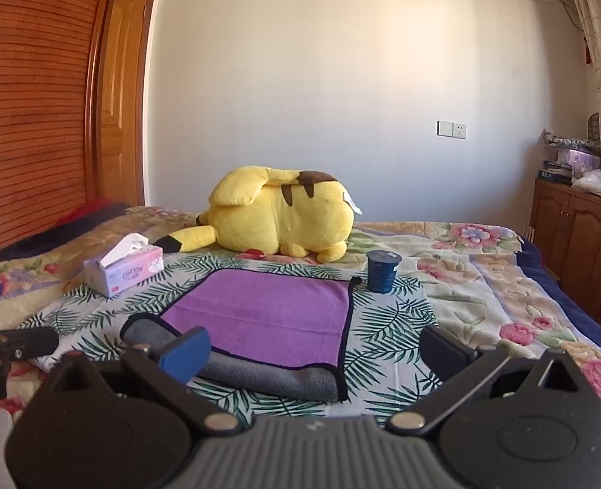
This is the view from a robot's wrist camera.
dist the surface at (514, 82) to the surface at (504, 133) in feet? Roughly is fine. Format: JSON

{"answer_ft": 1}

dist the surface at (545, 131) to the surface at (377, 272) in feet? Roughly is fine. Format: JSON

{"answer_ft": 5}

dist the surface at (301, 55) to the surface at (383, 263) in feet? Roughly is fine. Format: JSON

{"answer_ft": 5}

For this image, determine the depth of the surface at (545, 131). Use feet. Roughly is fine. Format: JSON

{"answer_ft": 4}

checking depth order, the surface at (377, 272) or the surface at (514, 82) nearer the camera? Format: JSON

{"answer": "surface at (377, 272)"}

